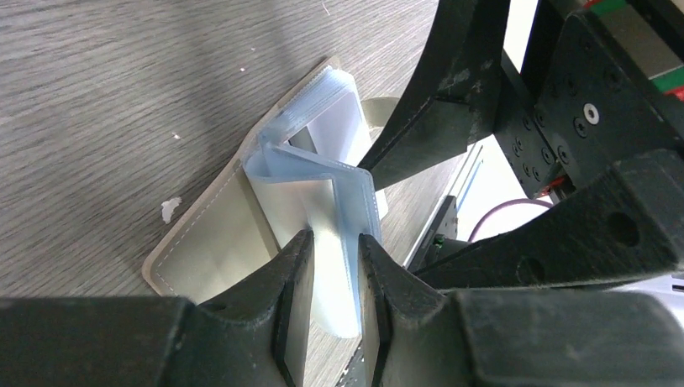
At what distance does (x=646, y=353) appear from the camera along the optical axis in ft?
0.10

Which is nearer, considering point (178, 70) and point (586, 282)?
point (586, 282)

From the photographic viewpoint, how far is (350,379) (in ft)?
0.94

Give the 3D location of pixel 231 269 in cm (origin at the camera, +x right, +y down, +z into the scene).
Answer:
(-5.1, 3.5, 16.6)

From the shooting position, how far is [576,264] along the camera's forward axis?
8.9 cm

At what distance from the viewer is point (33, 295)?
10.2cm

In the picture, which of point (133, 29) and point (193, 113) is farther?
point (193, 113)

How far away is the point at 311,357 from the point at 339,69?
0.18 metres

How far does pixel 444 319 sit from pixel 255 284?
0.06m

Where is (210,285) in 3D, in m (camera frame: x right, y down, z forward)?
(-0.057, 0.040, 0.156)

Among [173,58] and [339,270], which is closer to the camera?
[173,58]

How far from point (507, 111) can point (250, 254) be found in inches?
5.16

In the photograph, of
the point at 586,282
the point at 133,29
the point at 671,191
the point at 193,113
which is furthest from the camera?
the point at 193,113

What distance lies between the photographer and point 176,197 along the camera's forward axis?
0.14 meters

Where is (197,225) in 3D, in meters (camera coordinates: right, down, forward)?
(-0.059, 0.013, 0.147)

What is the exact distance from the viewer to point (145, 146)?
0.12 m

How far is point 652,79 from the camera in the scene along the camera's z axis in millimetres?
75

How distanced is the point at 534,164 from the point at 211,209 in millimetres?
131

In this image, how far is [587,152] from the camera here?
101mm

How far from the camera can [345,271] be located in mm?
158

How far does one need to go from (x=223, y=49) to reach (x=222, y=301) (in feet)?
0.37

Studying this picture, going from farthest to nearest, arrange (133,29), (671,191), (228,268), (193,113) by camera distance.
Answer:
1. (228,268)
2. (193,113)
3. (133,29)
4. (671,191)

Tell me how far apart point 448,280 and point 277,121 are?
0.344 feet
